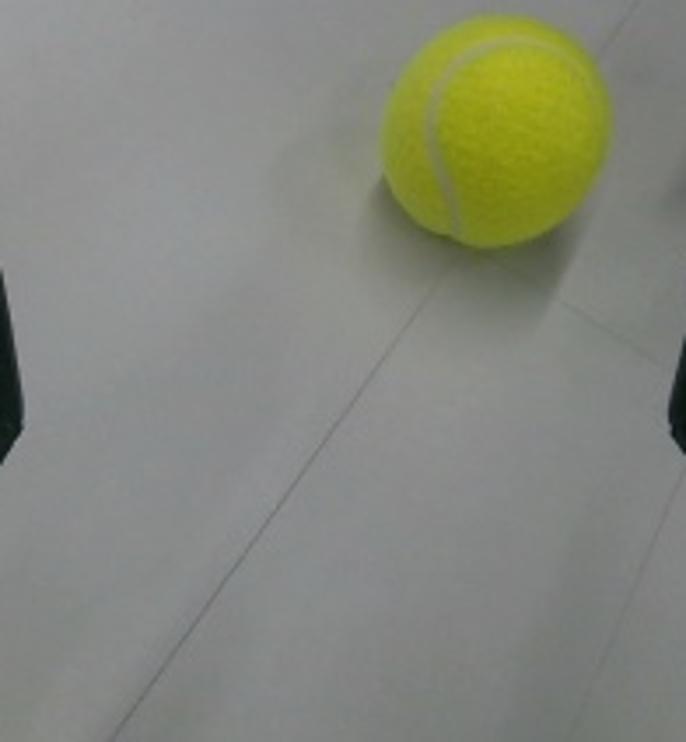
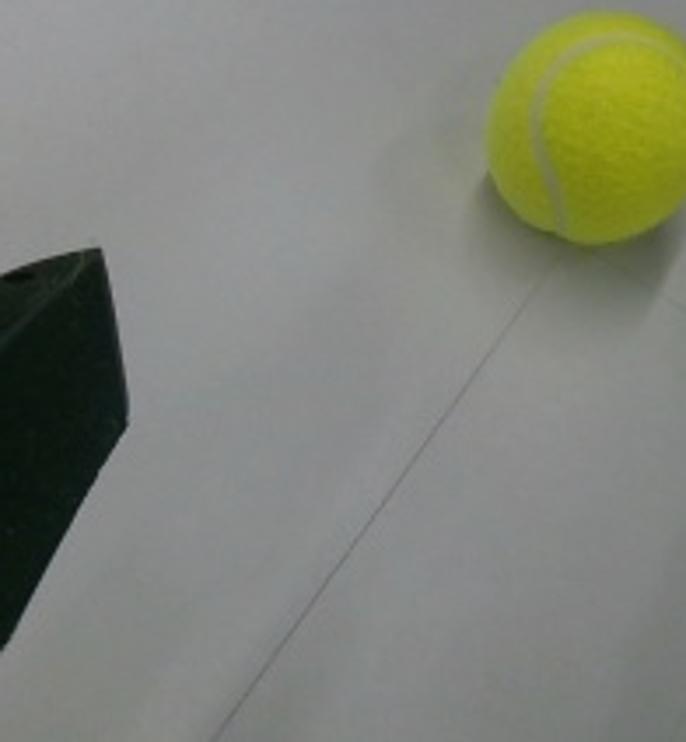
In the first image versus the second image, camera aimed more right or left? right
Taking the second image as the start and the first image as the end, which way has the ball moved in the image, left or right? left
